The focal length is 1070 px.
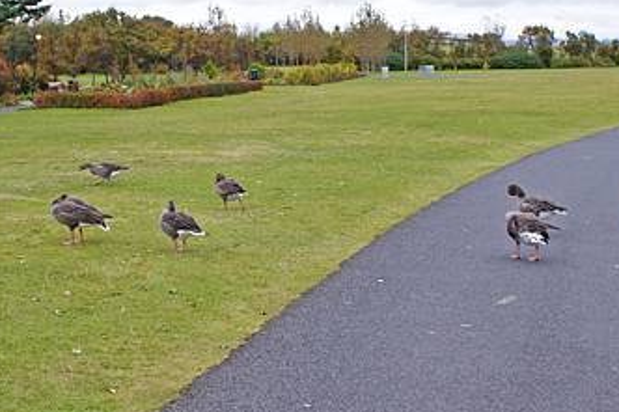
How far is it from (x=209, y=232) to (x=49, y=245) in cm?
210

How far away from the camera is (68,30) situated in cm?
6834

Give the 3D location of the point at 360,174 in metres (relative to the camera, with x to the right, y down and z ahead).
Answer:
(0.97, -0.60, 20.40)

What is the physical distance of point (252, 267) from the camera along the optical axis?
37.1 ft

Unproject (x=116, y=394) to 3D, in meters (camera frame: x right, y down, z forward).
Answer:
(-1.28, 1.25, 7.00)

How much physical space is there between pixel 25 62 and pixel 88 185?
41.9 meters

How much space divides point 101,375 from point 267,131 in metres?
24.0

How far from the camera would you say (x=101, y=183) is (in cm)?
1853

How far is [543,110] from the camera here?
130 ft

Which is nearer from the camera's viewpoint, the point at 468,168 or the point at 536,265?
the point at 536,265

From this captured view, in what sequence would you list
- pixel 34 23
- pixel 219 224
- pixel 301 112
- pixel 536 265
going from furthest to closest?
1. pixel 34 23
2. pixel 301 112
3. pixel 219 224
4. pixel 536 265

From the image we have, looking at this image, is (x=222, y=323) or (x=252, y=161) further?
(x=252, y=161)

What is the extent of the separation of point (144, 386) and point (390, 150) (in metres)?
18.8

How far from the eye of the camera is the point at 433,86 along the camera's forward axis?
6277 centimetres

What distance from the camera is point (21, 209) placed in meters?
15.4

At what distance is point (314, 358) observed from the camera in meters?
7.85

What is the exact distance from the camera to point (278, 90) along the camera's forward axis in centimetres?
6205

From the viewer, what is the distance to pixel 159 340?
8.37m

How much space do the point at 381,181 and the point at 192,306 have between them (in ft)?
33.3

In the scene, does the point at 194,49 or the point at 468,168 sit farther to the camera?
the point at 194,49

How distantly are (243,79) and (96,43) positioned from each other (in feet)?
32.5

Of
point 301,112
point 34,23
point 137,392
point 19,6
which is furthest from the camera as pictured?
point 34,23

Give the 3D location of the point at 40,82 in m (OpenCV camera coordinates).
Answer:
(-13.68, -6.26, 53.66)
